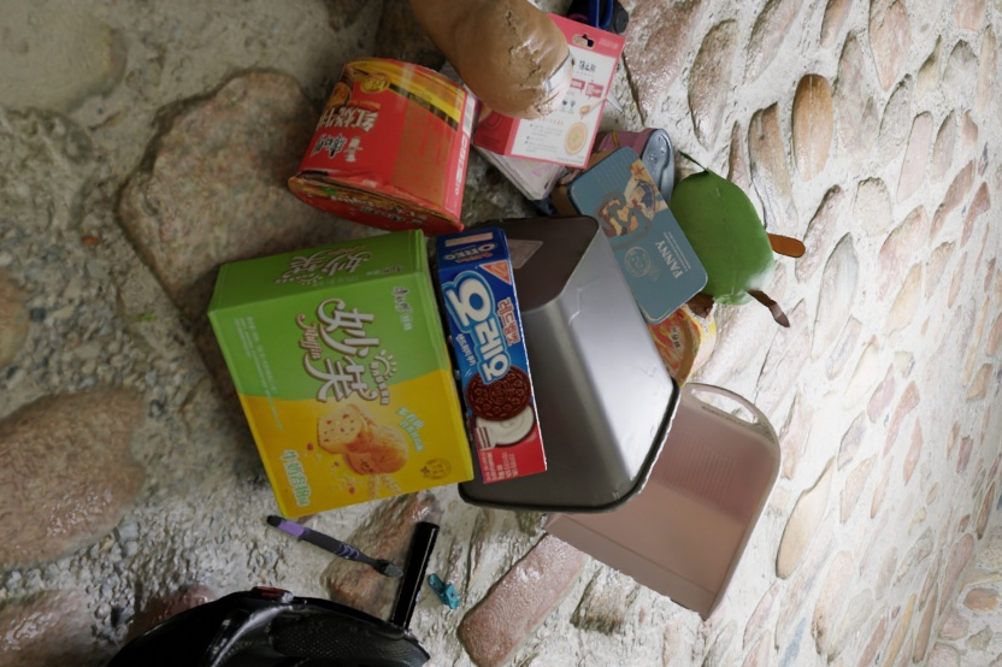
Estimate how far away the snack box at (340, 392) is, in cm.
86.2
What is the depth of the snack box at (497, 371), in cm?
88.6
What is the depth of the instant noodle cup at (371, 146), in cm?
87.3
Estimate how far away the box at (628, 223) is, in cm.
110.1
